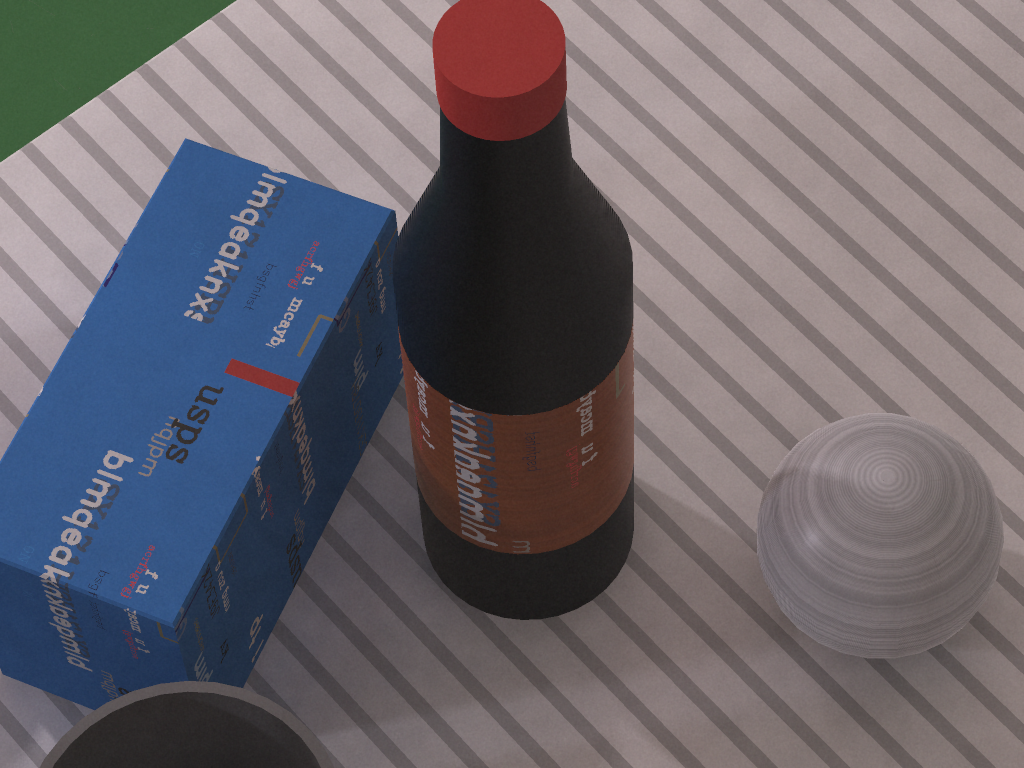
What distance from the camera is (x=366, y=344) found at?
93.1 cm

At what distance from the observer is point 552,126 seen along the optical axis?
767mm

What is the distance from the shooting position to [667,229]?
3.287 ft

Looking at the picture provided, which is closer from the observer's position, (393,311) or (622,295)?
(622,295)

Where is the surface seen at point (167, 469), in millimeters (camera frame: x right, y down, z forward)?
(-90, 22, 874)

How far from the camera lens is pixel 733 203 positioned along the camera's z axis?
100.6 cm

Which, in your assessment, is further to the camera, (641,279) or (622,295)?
(641,279)

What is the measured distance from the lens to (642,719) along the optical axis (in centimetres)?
92.1

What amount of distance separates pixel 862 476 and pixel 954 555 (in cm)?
3.2

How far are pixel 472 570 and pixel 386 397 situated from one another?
72mm

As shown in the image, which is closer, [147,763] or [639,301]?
[147,763]

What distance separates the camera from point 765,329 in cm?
98.3

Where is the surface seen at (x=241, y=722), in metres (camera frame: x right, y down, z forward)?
(-0.069, 0.086, 0.852)

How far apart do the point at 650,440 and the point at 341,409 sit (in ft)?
0.311

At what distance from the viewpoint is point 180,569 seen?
33.82 inches

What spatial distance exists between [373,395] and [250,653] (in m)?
0.084

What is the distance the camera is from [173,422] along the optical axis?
881 mm
